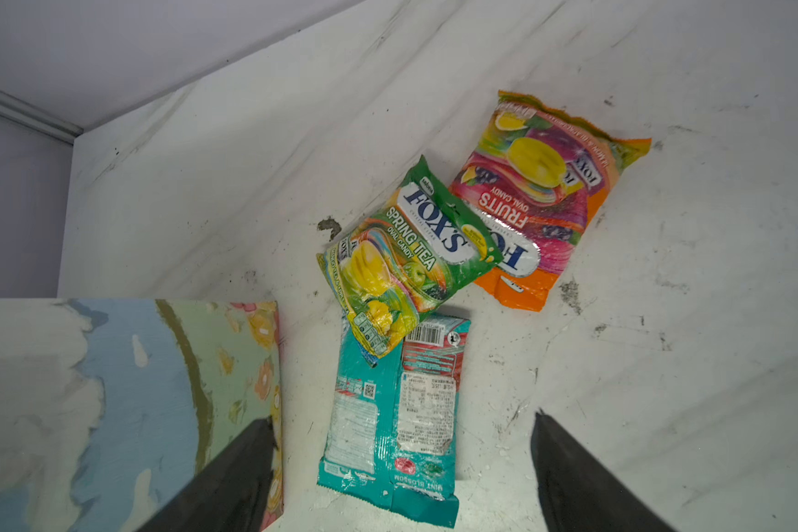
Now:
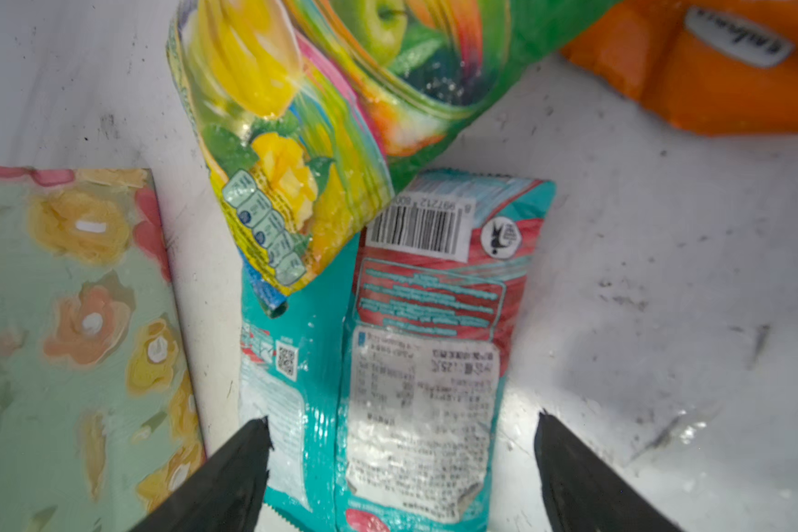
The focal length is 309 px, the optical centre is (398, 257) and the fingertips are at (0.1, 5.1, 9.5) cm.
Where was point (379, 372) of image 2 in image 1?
[411, 390]
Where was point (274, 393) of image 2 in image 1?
[361, 408]
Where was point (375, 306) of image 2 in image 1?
[410, 364]
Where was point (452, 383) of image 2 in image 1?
[439, 392]
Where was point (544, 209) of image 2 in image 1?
[467, 328]
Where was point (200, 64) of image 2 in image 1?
[350, 275]
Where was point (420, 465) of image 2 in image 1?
[428, 428]
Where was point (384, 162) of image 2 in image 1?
[417, 313]
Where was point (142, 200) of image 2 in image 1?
[275, 318]
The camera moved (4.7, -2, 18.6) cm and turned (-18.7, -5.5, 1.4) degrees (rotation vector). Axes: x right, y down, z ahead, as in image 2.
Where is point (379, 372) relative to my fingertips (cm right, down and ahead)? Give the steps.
Match in image 1: (411, 390)
Lens distortion: small, but non-square pixels can throw off triangulation
Estimated depth: about 10.4 cm
Right of the camera: about -0.6 cm
Down from the camera: about 3.6 cm
From the fingertips = (right, down, depth) - fingertips = (-0.6, 3.6, 10.4) - (0.1, 5.1, 9.5) = (-0.7, -1.5, 0.9) cm
Between the fingers? maybe
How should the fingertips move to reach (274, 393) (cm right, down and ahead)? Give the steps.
Match in image 1: (361, 408)
Lens distortion: small
Corrected for the turn = (361, 408) rotated by (18.7, 5.5, -1.4) degrees = (395, 297)
Shift in x = 395 - 274 = 121 px
Pixels from centre = 395 - 398 = -3 px
Depth = (focal length * move right - pixels from centre * move ahead) / shift = (309 * 4.7 - (-3) * 18.6) / 121 = (1452.3 - (-55.8)) / 121 = 1508.1 / 121 = 12.5 cm
Right of the camera: about -5.0 cm
Down from the camera: about 5.2 cm
From the fingertips = (right, down, depth) - fingertips = (-5.0, 5.2, 12.5) - (0.1, 5.1, 9.5) = (-5.1, 0.1, 3.0) cm
Between the fingers? no
